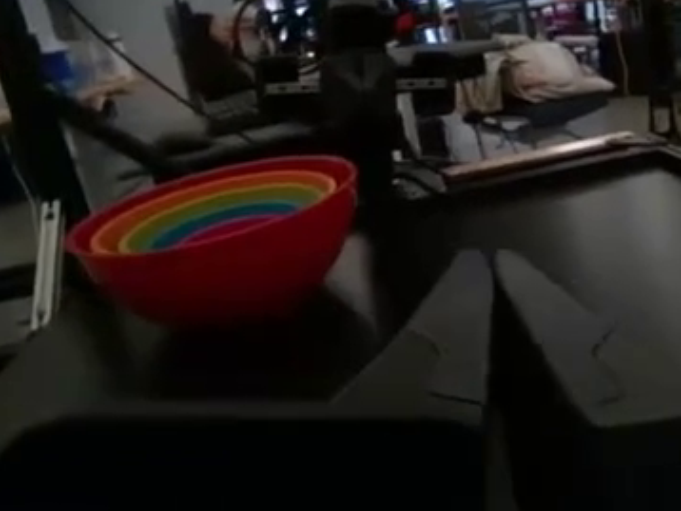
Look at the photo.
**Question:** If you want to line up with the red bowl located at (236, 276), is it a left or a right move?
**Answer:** Left.

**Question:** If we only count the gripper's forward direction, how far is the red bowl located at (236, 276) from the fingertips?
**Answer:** About 12.1 in.

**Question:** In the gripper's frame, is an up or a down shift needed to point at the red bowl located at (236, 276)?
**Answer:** Down.

